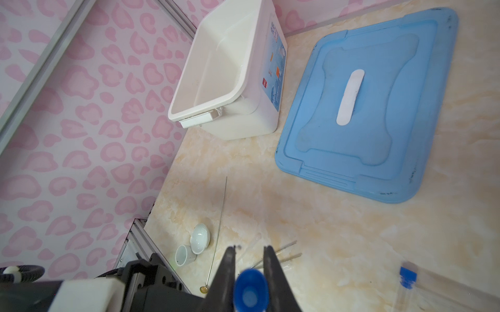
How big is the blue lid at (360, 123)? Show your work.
Physical size ≈ 32.8 cm
Edge pixels: (341, 190), (390, 20)
Apparent size = sqrt((390 - 341)^2 + (190 - 20)^2) = 177 px
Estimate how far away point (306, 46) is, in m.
0.472
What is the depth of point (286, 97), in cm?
44.7
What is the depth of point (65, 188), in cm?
53.9
